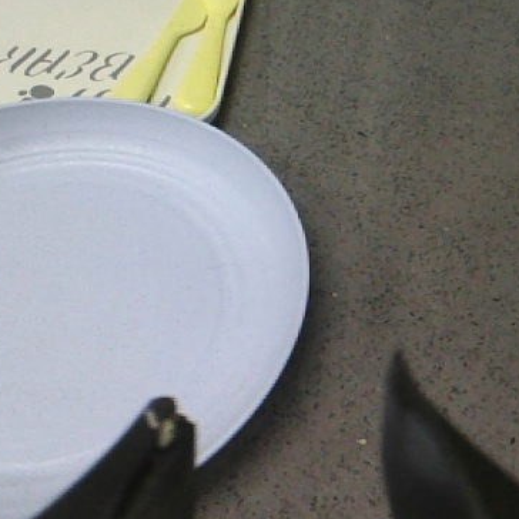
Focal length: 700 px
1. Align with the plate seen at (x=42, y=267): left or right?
left
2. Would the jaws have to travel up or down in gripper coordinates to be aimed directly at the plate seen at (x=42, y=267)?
down
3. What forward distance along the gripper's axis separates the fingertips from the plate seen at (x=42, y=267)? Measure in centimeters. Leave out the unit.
20.3
